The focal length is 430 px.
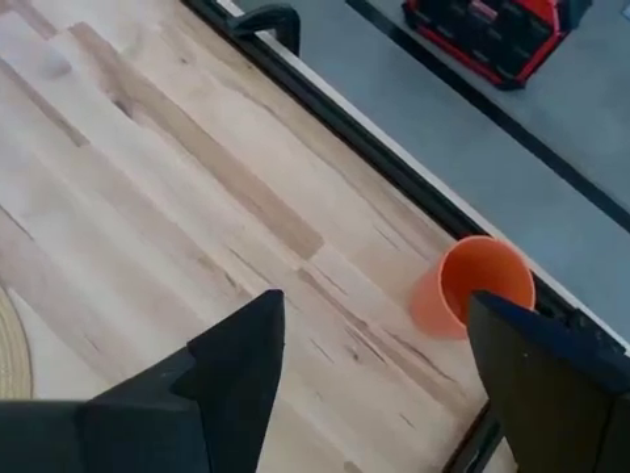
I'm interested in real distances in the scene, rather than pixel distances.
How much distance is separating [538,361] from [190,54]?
48.5 cm

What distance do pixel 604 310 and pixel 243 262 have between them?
1394mm

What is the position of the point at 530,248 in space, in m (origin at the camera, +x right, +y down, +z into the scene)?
(0.722, 0.042, 1.380)

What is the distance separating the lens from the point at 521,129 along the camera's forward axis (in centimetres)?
154.7

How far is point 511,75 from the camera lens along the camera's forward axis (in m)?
1.52

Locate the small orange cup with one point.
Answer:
(475, 285)

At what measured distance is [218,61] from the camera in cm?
47.1

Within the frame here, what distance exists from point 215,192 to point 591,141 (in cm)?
166.3

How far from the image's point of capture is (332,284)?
40.3 cm

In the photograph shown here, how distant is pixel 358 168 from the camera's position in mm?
449

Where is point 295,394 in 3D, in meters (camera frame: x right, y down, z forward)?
(-0.016, 0.135, 0.366)

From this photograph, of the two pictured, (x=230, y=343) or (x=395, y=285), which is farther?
(x=395, y=285)

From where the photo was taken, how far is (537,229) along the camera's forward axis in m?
1.41

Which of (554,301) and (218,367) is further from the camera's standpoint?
(554,301)

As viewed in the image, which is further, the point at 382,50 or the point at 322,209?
the point at 382,50

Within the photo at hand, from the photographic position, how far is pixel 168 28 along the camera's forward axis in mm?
478

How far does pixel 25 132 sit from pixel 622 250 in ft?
5.53

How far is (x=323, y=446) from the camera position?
1.163 feet
